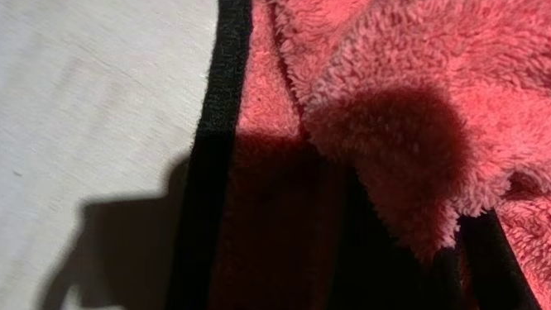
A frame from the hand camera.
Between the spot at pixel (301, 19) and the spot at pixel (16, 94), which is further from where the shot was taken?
The spot at pixel (16, 94)
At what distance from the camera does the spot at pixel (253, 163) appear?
0.127 metres
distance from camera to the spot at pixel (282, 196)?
0.126 metres
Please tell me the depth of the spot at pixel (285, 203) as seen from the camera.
0.125 metres
